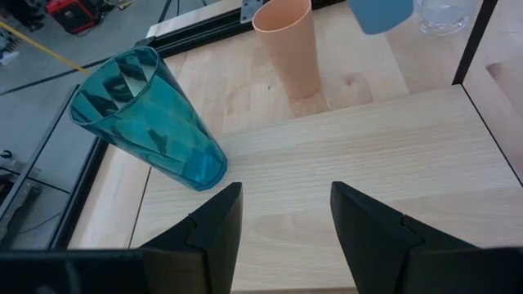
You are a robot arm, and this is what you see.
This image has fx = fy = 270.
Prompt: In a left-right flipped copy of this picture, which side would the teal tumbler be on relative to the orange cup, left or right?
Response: Right

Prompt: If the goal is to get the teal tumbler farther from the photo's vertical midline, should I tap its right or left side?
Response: Right

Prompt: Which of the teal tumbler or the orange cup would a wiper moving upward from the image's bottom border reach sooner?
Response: The teal tumbler

